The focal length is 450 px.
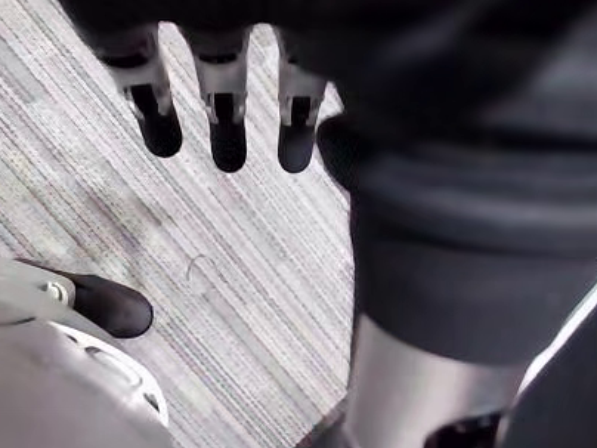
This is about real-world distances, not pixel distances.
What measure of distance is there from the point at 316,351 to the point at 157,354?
217mm

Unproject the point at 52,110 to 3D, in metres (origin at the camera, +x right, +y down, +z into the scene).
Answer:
(-0.291, -0.133, 0.534)

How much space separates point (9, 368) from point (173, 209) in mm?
461

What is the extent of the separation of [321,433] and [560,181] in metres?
0.618

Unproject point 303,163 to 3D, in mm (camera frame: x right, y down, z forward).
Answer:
(2, -25, 188)

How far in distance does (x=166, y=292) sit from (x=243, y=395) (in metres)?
0.171

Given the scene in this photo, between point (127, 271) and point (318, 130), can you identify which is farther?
point (127, 271)

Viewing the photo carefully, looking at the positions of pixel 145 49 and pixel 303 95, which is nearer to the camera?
pixel 145 49

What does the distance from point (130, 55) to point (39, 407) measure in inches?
3.77

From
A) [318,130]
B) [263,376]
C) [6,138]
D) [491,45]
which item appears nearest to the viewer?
[491,45]

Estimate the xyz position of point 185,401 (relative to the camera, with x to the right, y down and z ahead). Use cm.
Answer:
(-14.4, 22.6, 54.5)

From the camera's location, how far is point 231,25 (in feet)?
0.256

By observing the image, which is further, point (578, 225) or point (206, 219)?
point (206, 219)

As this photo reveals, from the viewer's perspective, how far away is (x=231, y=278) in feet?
1.924

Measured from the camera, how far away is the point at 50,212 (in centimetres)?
52.0

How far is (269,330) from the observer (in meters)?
0.596

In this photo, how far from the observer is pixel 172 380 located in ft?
1.779

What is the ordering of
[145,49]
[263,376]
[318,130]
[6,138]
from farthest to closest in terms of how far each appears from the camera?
[263,376], [6,138], [145,49], [318,130]

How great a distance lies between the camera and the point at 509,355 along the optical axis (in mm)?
73

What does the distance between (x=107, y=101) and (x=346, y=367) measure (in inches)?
18.60

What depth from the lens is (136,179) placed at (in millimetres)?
559

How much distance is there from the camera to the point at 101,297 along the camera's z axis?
0.486 m

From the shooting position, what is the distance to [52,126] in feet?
1.745
